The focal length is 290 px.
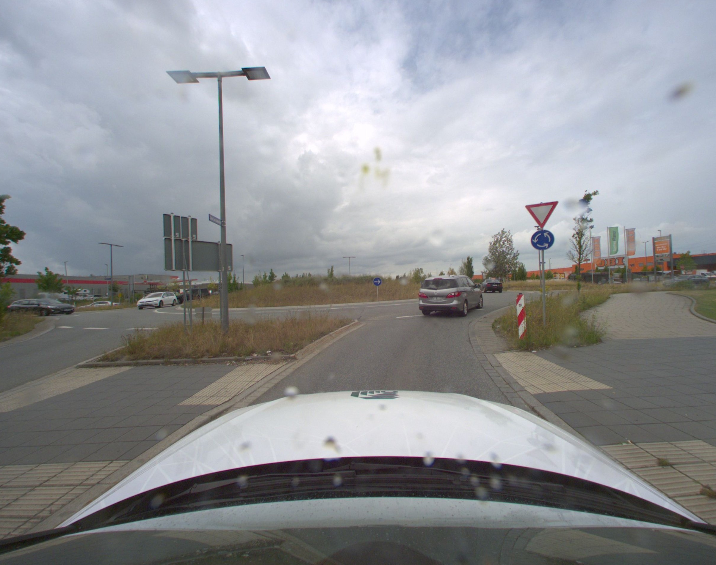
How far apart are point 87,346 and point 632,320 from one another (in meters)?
15.6

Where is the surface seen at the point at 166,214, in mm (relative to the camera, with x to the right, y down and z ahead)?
(-5184, -1820, 8068)

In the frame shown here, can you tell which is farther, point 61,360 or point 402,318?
point 402,318

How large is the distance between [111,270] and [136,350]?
33484 mm

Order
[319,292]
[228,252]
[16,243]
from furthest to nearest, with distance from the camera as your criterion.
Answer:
1. [319,292]
2. [16,243]
3. [228,252]

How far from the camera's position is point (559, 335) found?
6.13 m

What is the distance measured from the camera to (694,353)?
15.3 ft

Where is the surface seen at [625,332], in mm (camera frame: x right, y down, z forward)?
(6411, 1187, 6627)

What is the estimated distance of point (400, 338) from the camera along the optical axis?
7.50 metres

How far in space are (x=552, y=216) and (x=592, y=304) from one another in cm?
604

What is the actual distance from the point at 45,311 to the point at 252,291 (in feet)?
54.2

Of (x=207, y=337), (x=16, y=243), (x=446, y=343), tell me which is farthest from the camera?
(x=16, y=243)

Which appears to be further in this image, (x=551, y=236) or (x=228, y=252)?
(x=228, y=252)

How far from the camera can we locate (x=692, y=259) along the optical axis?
158ft

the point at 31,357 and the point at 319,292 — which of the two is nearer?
the point at 31,357

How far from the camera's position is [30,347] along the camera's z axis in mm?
8991

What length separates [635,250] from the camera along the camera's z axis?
144 feet

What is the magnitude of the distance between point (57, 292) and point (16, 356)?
6995 centimetres

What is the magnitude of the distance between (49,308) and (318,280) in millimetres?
21664

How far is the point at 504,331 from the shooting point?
25.5 ft

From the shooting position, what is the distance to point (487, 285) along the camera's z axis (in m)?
26.7

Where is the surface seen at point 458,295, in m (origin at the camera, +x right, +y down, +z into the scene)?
(3.70, 0.49, 10.42)

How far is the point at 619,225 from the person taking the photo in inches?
1729
